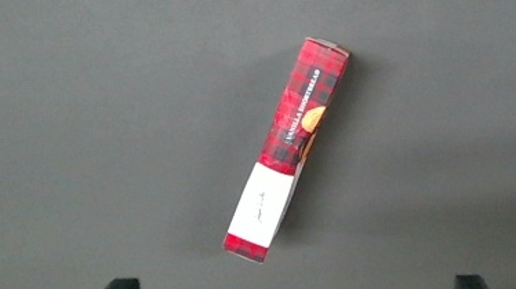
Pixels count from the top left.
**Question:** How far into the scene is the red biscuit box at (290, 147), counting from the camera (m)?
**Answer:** 0.483

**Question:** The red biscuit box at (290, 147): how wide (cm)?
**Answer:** 4.1

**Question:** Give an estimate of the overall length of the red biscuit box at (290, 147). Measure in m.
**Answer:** 0.215

